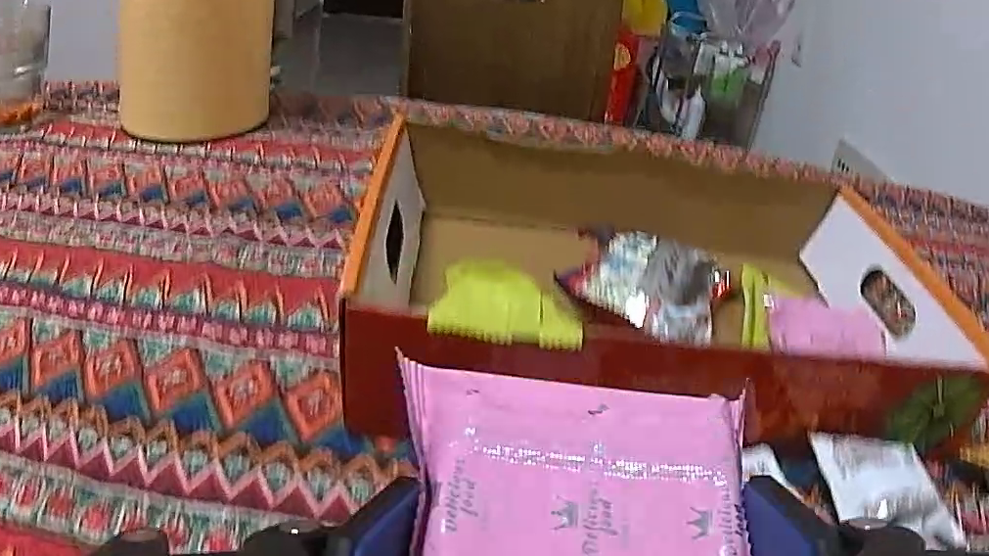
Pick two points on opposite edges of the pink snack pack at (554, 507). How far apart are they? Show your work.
True span: about 6.2 cm
Edges: (425, 500), (742, 519)
Span in pixels = sqrt((742 - 425)^2 + (519 - 500)^2) = 318 px
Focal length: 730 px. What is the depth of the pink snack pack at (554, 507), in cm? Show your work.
Depth = focal length * true span / span in pixels = 730 * 6.2 / 318 = 14.2 cm
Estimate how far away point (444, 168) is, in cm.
47.8
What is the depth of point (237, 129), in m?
0.558
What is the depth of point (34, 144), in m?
0.478
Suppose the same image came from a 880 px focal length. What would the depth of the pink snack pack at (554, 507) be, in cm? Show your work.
Depth = focal length * true span / span in pixels = 880 * 6.2 / 318 = 17.2 cm
